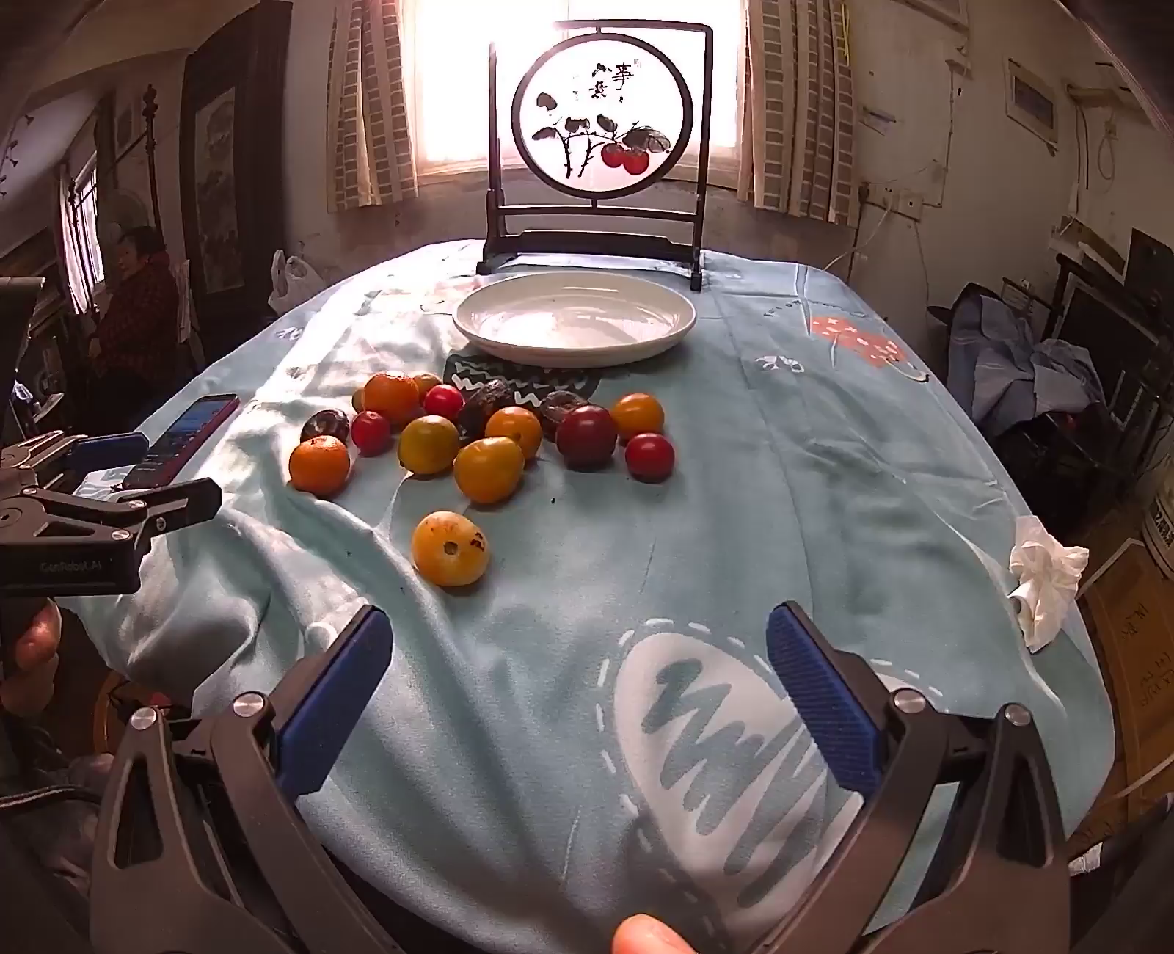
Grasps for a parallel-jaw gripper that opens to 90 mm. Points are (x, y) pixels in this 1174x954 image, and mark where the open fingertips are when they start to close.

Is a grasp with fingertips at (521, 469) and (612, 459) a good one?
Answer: No

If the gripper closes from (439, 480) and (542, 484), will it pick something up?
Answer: Yes

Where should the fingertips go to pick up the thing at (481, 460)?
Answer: [[441, 487], [540, 473]]

